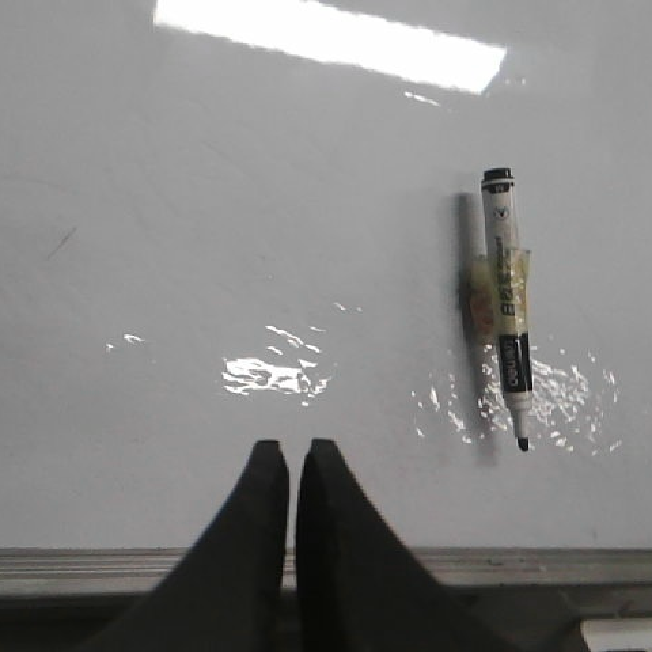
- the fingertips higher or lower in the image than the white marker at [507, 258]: lower
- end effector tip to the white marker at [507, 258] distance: 22.4 cm
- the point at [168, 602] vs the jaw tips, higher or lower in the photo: lower
